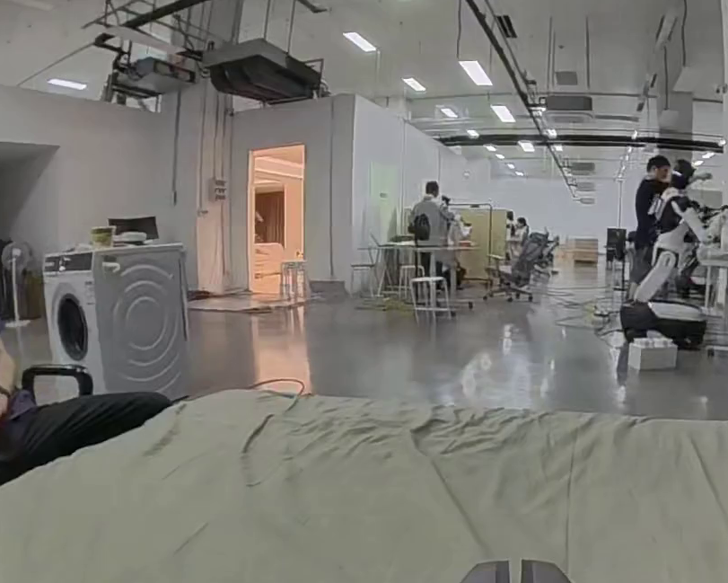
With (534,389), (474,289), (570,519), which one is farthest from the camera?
(474,289)

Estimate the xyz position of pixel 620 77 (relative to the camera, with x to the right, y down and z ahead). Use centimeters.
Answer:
(382.1, -352.3, 696.5)

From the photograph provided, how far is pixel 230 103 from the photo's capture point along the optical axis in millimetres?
7940

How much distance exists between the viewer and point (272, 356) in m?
4.22

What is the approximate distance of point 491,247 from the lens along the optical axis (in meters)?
6.88

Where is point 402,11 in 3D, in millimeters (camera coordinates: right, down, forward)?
(340, -4151, 6969)

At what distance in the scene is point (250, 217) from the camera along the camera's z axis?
312.99 inches

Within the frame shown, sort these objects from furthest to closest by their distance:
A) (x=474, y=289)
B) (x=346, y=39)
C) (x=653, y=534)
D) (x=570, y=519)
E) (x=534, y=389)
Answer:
(x=346, y=39), (x=474, y=289), (x=534, y=389), (x=570, y=519), (x=653, y=534)

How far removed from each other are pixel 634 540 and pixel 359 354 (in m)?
3.63

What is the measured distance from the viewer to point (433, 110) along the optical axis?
321.43 inches

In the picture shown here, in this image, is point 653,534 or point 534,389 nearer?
point 653,534

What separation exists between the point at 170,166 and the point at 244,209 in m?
1.38

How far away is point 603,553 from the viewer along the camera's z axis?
0.48 m

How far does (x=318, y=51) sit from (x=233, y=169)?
2215 millimetres

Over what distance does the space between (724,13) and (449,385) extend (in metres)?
5.83

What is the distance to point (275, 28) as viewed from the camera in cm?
707.0

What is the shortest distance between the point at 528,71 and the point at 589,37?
1170mm

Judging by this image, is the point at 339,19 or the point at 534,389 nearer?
the point at 534,389

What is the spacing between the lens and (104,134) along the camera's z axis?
681.8cm

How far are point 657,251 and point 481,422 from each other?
3.45m

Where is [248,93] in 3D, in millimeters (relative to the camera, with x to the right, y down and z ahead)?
(-1835, -2903, 7326)

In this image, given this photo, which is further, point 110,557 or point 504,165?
point 504,165

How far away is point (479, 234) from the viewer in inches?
273.86
